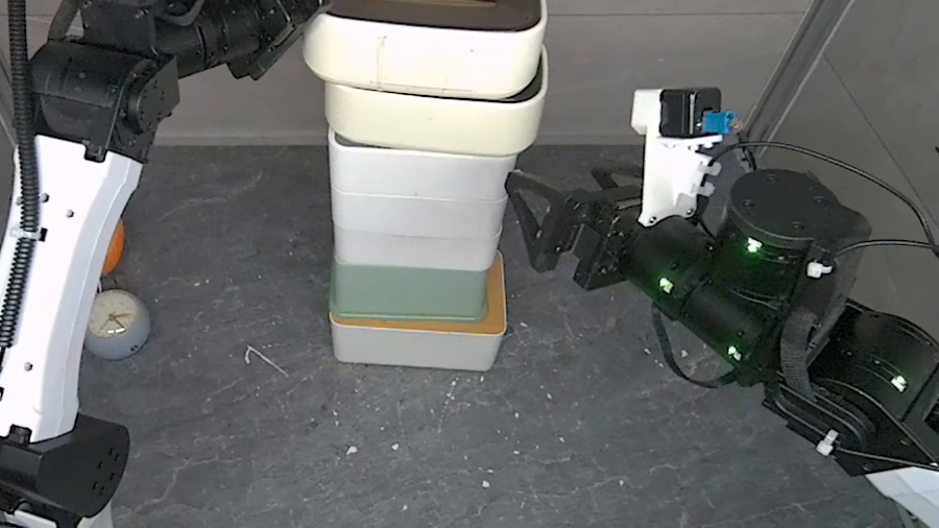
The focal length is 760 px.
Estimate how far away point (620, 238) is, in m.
0.516
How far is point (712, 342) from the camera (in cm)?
47.9
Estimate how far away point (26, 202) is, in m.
0.459
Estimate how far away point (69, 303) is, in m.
0.462
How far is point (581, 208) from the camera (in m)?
0.506
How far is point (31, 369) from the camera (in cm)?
44.8
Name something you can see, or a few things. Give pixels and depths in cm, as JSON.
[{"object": "green tissue box", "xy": [358, 290], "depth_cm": 90.2}, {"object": "large bamboo lid tissue box", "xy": [431, 344], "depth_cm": 96.2}]
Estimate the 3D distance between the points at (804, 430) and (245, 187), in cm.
87.6
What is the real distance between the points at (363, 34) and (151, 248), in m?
0.617
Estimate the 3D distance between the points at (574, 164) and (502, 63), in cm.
63.9
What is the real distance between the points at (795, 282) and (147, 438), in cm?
74.8
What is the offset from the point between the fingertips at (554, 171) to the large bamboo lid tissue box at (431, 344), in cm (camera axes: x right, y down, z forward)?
-6.4, 20.2, 35.7
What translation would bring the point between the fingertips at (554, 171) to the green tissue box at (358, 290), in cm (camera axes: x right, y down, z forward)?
-15.6, 12.7, 29.7
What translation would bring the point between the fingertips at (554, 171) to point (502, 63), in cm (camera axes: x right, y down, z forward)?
-3.9, -8.9, 1.2
